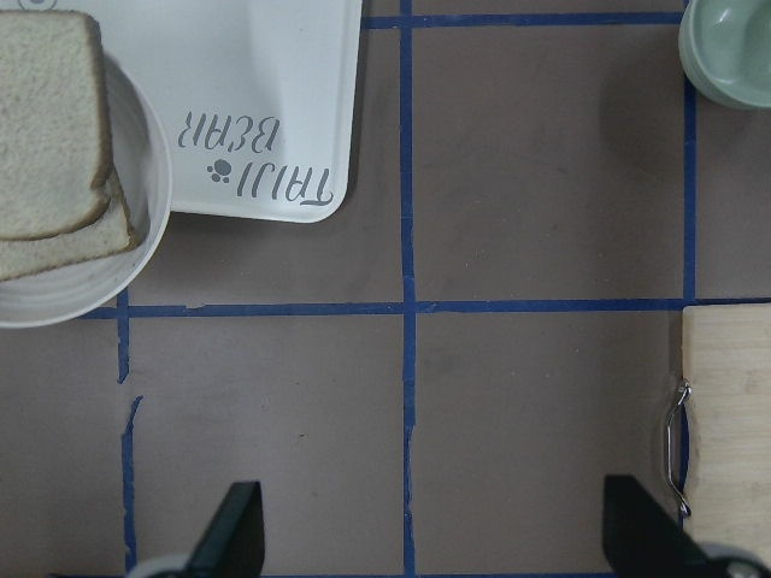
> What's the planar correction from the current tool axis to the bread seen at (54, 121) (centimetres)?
Move 19.5 centimetres to the left and 13.3 centimetres up.
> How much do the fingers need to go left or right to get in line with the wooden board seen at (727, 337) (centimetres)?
Maybe 26.6 centimetres to the right.
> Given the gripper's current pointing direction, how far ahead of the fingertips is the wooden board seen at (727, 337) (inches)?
Roughly 11.8 inches ahead of the tips.
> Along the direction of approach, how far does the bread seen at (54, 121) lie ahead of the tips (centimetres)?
Around 16.0 centimetres forward.
